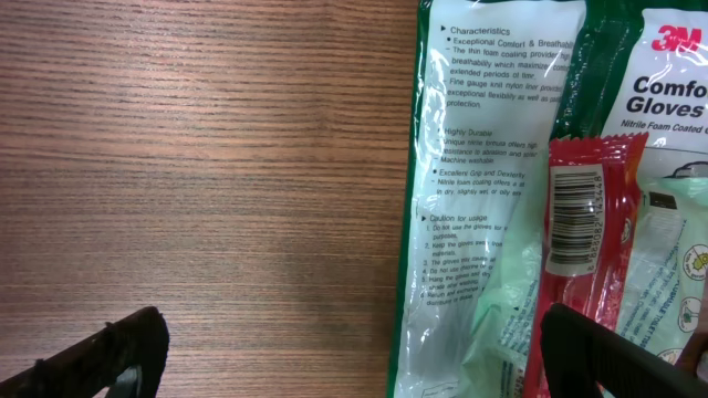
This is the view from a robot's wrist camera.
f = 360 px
If this photo were flipped vertically, would the red pack at (573, 293) appear on the left or right side of the gripper? -> right
With a dark bar growing down from the image's top, would the red pack at (573, 293) stay uncovered longer than the package at (498, 199)? -> yes
Would nudging the camera rightward bring the package at (498, 199) closer to the middle of the view? -> yes
